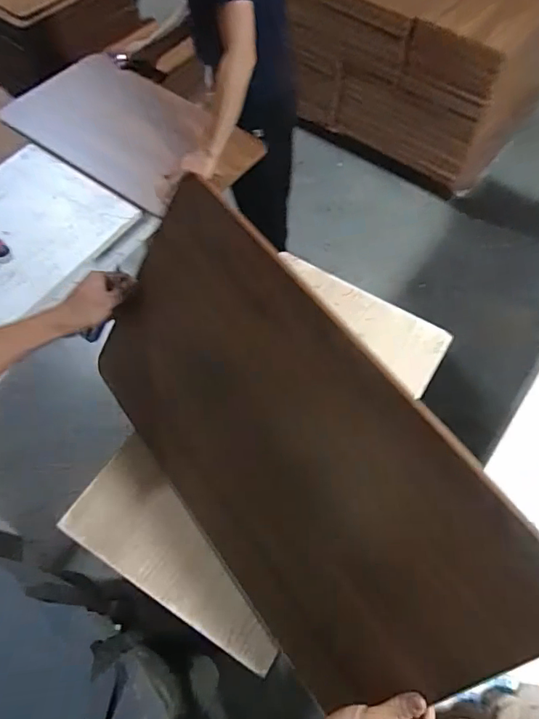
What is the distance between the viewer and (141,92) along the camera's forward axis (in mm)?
1375

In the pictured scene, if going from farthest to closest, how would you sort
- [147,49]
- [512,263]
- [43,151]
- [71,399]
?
[512,263] > [71,399] > [147,49] > [43,151]

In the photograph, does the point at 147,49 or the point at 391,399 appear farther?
the point at 147,49

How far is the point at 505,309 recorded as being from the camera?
2.26 metres

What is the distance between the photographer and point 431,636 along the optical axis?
49.1 cm

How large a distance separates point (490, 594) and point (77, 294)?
0.67m

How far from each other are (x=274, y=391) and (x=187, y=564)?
12.16 inches

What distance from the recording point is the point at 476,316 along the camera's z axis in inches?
91.08

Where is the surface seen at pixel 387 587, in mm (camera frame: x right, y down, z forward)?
(141, 272, 531)

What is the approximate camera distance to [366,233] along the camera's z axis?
2403mm

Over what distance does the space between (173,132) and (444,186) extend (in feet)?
5.28

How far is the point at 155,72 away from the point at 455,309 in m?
1.66

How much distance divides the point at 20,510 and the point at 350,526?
150.8 centimetres

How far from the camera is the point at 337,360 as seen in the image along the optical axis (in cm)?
55.1

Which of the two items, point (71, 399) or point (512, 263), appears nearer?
point (71, 399)

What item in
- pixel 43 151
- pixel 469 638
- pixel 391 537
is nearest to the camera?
pixel 469 638

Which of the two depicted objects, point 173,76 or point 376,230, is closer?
point 173,76

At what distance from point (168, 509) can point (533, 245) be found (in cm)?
231.1

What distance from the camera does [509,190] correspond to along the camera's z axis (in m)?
2.41

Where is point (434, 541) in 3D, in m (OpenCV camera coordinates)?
(0.191, 0.210, 0.516)

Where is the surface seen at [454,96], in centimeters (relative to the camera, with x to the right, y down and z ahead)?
(78.4, -110.3, 203.7)

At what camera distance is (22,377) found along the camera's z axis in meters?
1.76

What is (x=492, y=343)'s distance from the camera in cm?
230.9
